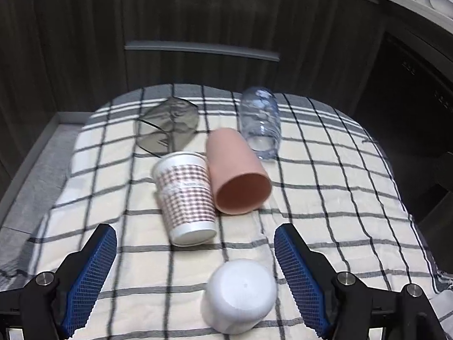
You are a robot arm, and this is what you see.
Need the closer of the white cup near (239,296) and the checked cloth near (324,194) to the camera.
white cup
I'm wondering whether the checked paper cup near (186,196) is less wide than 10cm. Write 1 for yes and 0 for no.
1
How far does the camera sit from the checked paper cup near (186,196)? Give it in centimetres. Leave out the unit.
27.3
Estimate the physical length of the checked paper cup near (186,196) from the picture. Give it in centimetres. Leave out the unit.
10.9
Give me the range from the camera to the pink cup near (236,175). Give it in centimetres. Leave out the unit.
28.2
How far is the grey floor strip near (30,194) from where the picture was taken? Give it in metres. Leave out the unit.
0.883
